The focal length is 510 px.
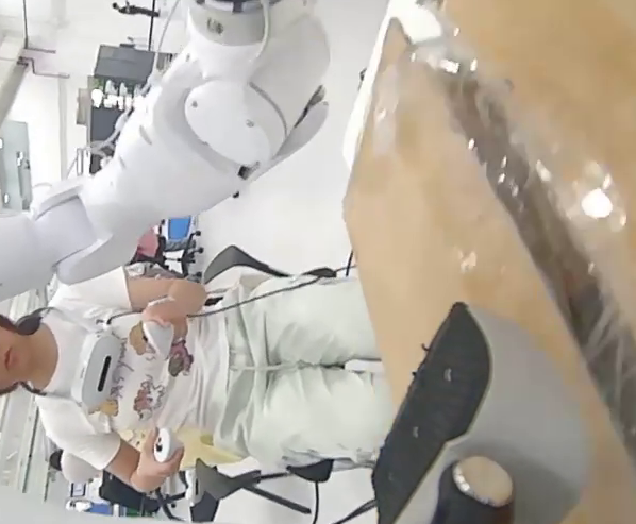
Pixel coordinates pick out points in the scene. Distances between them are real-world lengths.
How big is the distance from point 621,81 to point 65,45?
6.220 metres

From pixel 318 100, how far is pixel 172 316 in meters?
0.722

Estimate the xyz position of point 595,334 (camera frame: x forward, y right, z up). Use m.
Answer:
(0.133, 0.064, -0.017)

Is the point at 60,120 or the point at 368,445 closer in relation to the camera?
the point at 368,445

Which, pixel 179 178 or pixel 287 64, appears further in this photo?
pixel 179 178

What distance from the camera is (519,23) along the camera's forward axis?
6.71 inches

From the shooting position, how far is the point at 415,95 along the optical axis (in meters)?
0.225

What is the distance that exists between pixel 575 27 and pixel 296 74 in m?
0.229

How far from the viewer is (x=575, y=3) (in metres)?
0.151

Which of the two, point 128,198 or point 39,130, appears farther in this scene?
point 39,130

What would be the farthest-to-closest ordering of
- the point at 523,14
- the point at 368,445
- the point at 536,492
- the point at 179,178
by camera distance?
the point at 368,445 → the point at 179,178 → the point at 523,14 → the point at 536,492

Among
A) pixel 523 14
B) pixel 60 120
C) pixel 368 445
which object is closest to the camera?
pixel 523 14

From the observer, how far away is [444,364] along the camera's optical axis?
0.322 ft

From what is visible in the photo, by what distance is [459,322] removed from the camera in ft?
0.328

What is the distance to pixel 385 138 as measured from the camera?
25.3 cm

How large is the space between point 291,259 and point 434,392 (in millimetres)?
2324

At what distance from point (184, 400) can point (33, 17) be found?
5.845 meters

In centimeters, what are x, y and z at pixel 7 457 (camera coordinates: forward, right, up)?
(373.4, -265.1, -168.5)

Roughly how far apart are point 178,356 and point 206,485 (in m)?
0.342

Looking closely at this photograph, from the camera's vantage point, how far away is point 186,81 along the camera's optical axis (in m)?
0.357

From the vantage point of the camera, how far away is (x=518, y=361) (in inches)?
3.55

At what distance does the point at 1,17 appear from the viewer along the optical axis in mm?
5277

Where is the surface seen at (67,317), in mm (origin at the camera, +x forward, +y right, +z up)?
(950, -513, -110)
